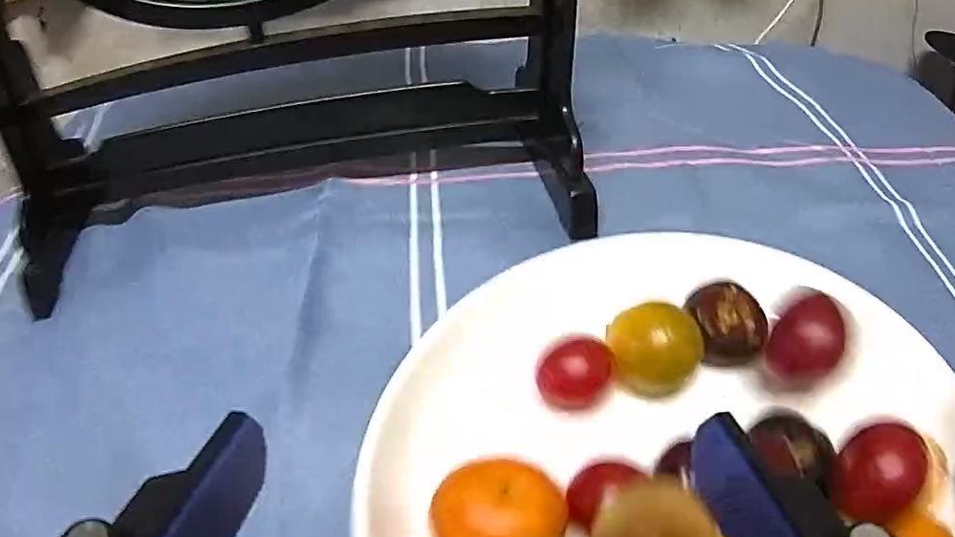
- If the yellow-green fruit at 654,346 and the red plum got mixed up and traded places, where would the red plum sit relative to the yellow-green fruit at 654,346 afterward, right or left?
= left
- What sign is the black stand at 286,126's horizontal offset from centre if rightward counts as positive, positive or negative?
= negative
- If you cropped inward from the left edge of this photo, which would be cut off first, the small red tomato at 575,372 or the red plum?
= the small red tomato
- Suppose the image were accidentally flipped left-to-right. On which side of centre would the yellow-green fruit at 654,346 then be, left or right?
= left
